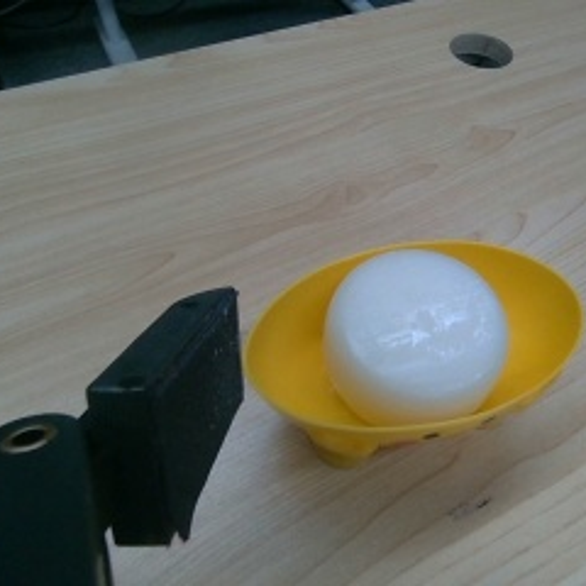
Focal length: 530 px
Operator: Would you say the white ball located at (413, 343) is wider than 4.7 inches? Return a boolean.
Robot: false
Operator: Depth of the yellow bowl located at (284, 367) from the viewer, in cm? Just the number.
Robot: 19.5
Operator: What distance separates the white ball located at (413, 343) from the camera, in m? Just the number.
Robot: 0.175
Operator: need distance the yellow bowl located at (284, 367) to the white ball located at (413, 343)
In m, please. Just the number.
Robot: 0.051
